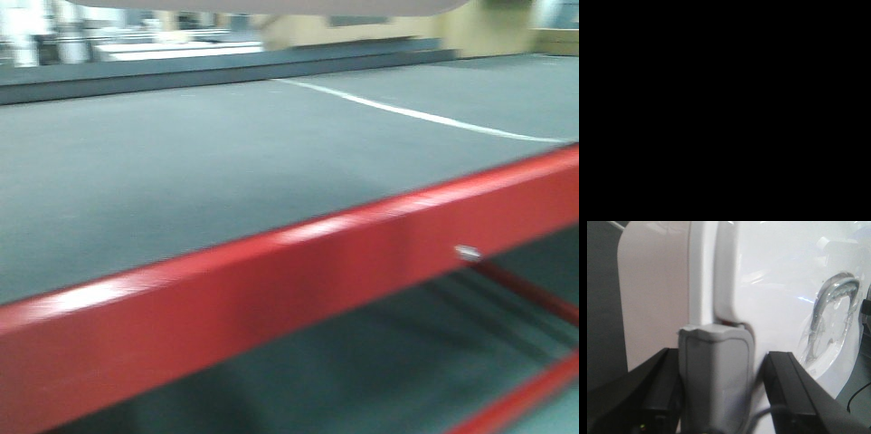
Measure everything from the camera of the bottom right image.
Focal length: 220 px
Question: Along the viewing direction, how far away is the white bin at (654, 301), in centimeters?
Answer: It's roughly 11.9 cm from the lens.

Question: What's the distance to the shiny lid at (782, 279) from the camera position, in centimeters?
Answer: I'd say 12.2 cm.

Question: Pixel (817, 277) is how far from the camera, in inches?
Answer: 6.2 in or so.

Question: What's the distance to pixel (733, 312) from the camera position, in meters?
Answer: It's roughly 0.098 m from the lens.

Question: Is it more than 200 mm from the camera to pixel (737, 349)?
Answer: No.

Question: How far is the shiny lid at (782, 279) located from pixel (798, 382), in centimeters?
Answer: Approximately 6.0 cm.

